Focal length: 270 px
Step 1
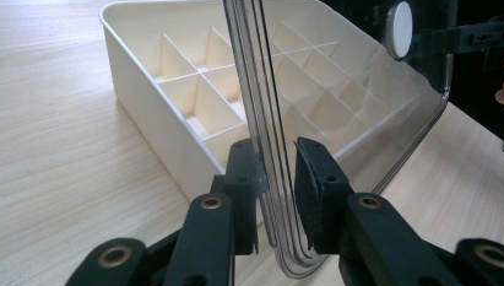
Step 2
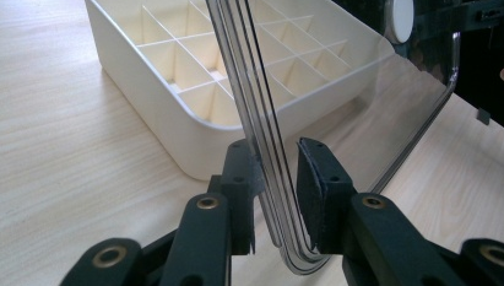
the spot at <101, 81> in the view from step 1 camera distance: 25.2 cm
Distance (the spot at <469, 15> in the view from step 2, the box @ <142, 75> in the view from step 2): 29.4 cm
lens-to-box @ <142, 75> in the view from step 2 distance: 19.4 cm
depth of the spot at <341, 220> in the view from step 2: 7.7 cm
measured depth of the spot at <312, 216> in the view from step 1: 8.3 cm
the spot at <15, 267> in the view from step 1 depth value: 14.8 cm
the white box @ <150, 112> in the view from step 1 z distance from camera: 19.2 cm
